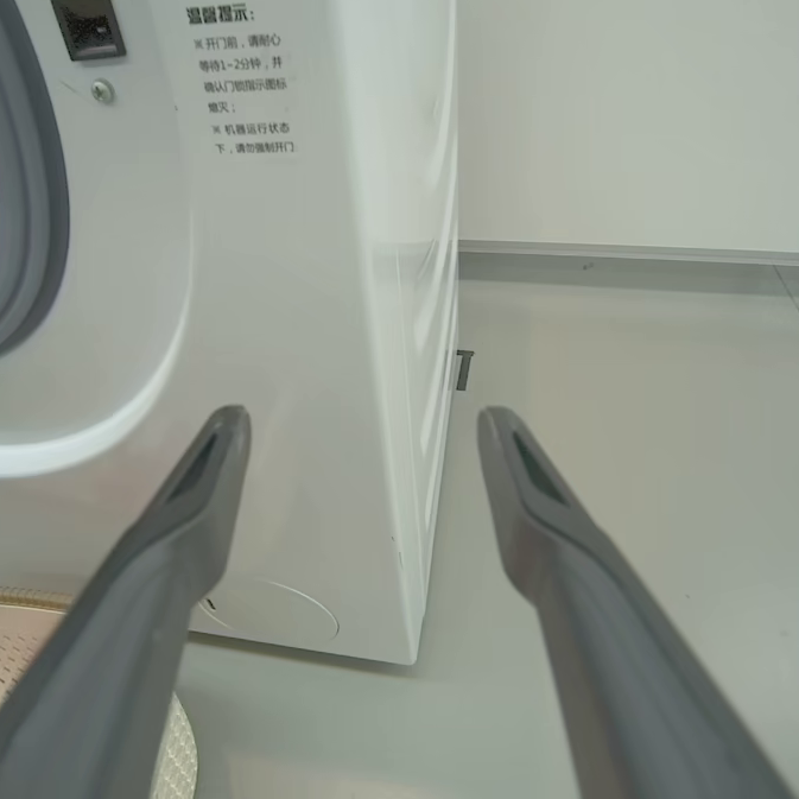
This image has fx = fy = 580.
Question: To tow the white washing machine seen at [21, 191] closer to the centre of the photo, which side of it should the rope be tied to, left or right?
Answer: right

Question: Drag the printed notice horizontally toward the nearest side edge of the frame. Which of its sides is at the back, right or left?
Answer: right

